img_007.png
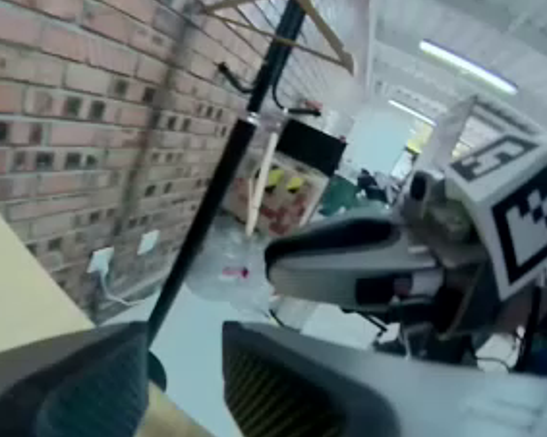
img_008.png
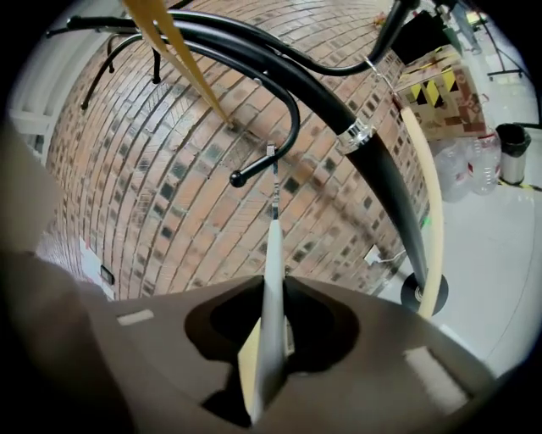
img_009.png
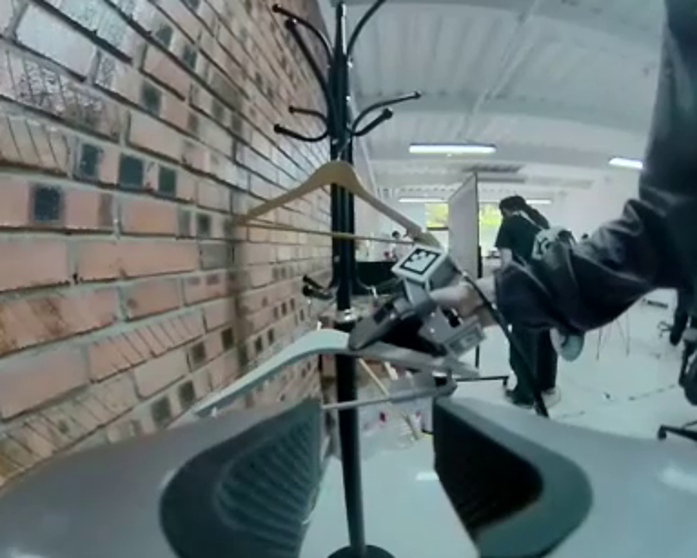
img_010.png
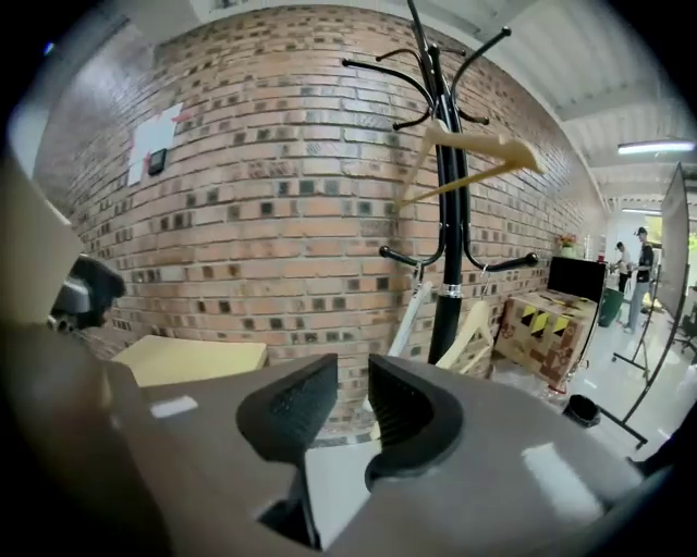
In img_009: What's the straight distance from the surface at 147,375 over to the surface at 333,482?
Estimated: 117.1 centimetres.
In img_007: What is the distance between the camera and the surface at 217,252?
About 141.9 centimetres.
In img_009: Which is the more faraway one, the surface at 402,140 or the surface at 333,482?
The surface at 402,140 lies farther out.
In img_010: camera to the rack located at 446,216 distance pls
It's roughly 26.1 centimetres from the lens.
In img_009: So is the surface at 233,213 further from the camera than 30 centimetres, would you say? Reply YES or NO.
YES
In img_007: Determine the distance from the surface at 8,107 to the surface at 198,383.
About 112.8 centimetres, straight-line.
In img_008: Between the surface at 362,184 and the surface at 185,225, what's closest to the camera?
Looks like the surface at 185,225.
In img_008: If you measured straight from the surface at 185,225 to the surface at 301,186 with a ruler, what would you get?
~37.5 centimetres
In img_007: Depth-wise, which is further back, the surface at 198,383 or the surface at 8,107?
The surface at 198,383 is deeper.
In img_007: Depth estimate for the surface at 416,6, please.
257.8 centimetres.
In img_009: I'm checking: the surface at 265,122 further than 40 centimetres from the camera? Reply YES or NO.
YES
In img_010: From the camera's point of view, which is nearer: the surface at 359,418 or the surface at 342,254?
Looks like the surface at 342,254.
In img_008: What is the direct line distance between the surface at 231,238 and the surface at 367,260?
62.2 centimetres or so.
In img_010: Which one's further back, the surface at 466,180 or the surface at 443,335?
The surface at 443,335, by depth.
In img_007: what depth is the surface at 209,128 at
98.7 centimetres, roughly.
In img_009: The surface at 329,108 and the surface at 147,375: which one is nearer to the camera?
The nearer one is the surface at 147,375.
